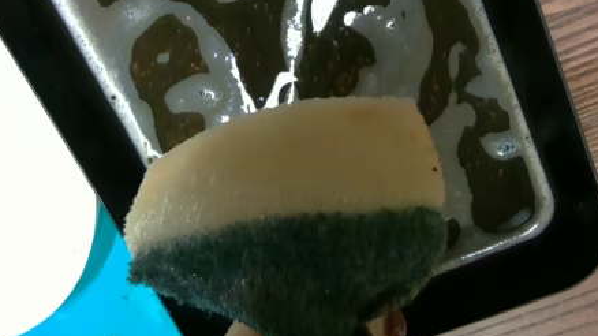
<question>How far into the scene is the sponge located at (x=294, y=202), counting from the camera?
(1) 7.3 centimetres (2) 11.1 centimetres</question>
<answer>1</answer>
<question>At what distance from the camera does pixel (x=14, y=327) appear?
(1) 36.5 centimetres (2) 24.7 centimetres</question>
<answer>2</answer>
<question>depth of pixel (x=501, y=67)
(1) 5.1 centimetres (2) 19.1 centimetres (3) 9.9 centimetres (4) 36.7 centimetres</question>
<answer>2</answer>
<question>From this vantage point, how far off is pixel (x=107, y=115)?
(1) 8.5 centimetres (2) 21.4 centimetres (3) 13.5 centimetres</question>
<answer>2</answer>
